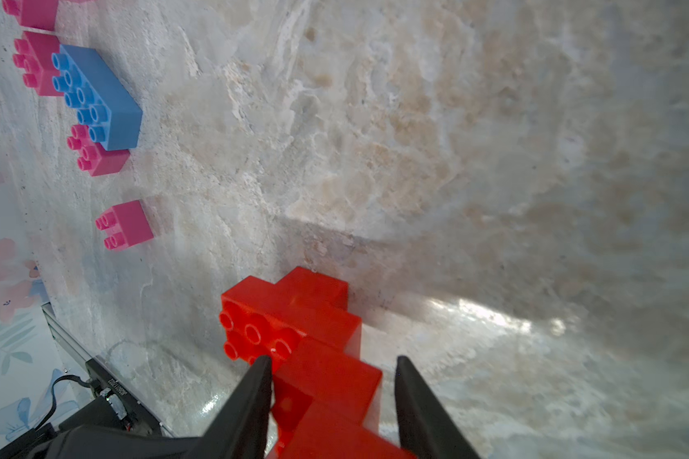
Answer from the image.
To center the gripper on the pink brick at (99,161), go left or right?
left

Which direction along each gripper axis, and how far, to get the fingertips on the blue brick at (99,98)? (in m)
0.152 m to the left, 0.071 m up and 0.122 m forward

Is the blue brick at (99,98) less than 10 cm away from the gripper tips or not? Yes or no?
no

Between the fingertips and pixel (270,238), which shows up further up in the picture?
pixel (270,238)

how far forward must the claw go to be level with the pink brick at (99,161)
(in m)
~0.129 m

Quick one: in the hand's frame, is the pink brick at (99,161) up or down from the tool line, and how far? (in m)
0.031 m up

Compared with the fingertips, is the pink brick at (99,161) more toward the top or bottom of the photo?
top

